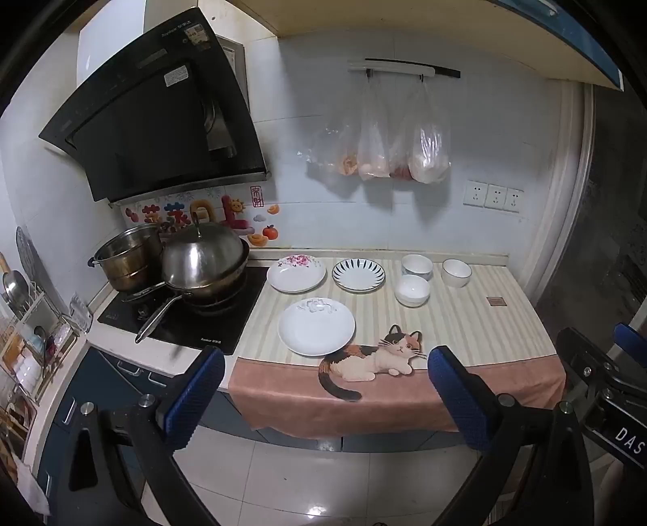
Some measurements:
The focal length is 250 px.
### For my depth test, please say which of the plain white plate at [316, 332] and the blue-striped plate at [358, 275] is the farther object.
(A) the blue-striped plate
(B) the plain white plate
A

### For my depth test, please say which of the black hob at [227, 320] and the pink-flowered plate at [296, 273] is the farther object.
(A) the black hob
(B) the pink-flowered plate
B

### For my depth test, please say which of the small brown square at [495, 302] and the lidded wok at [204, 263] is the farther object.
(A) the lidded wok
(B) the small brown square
B

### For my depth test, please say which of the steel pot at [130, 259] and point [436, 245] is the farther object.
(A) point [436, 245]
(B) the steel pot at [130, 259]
A

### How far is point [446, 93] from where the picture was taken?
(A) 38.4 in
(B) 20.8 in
B

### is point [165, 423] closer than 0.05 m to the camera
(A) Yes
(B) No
B

